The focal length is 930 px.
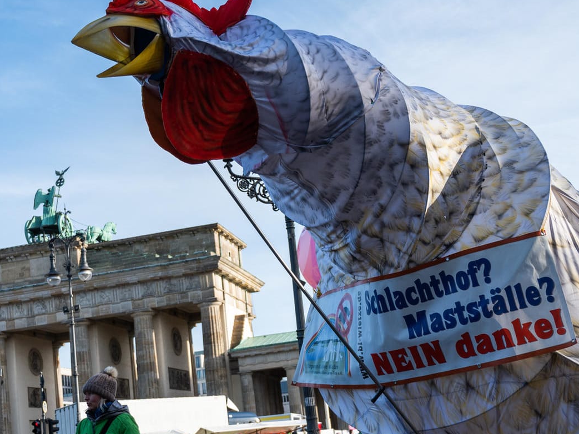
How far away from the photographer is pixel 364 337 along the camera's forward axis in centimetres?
452

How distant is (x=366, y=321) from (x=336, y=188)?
80 cm

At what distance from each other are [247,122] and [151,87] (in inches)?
17.6

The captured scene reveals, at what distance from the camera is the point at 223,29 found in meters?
3.92

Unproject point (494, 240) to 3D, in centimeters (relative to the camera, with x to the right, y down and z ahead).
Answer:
(90, 10, 416)

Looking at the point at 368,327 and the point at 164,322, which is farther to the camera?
the point at 164,322

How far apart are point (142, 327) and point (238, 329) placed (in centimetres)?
730

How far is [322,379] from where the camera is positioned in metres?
4.86

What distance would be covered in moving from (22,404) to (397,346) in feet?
188

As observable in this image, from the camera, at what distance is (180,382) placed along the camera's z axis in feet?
193

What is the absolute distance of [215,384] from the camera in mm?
54100

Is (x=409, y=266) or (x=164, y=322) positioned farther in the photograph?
(x=164, y=322)

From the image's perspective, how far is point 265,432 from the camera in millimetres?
37857

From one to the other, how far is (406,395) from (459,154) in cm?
116

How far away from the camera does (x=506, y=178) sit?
4.25 meters

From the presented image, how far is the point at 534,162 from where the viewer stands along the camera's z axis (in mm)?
4284

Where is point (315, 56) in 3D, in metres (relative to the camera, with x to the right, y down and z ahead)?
(0.11, -0.66, 3.85)

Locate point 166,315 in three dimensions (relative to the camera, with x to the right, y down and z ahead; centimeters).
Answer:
(-777, 624, 5850)

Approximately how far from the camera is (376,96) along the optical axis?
393cm

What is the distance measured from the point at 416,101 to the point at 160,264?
171 feet

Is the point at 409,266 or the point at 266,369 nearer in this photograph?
the point at 409,266
